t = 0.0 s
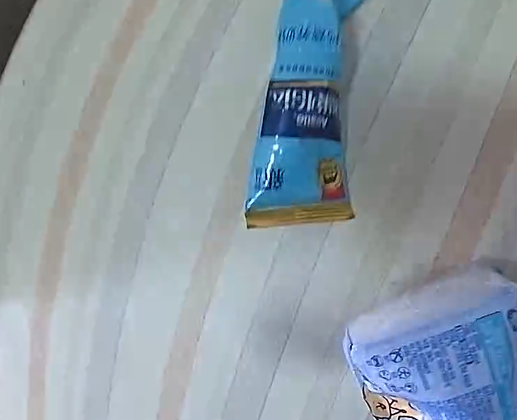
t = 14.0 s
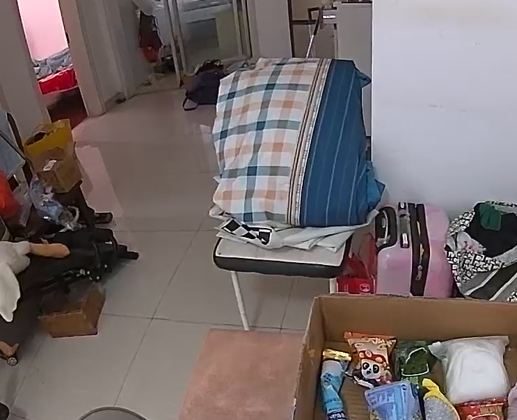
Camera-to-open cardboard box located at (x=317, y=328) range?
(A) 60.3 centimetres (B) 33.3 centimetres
A
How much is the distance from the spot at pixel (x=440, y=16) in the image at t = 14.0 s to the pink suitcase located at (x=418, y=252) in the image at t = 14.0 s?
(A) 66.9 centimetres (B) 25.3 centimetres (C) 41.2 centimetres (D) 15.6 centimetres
A
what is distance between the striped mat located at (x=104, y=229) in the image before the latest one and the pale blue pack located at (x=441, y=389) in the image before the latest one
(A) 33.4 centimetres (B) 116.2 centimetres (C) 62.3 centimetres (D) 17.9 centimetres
D
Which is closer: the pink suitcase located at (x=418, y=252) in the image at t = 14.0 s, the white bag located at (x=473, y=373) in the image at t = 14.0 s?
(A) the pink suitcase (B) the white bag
B
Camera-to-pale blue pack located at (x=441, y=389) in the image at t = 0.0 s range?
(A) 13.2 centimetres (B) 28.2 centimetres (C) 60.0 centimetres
A
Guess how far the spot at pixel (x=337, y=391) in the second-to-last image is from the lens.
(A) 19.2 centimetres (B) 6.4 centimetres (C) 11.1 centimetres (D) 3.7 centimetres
A
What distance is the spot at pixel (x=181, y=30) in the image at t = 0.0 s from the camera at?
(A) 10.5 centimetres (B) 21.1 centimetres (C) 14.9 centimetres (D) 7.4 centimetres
B
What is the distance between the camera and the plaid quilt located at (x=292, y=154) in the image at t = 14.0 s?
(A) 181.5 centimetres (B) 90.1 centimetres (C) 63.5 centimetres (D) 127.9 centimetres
D
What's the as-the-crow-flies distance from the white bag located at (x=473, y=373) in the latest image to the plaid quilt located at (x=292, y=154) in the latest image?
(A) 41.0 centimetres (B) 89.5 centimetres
B
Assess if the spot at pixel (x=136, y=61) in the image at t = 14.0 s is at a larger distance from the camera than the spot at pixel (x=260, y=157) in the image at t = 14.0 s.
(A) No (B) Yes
B
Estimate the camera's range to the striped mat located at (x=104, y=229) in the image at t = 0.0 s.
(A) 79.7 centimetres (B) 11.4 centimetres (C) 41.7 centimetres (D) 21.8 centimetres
D
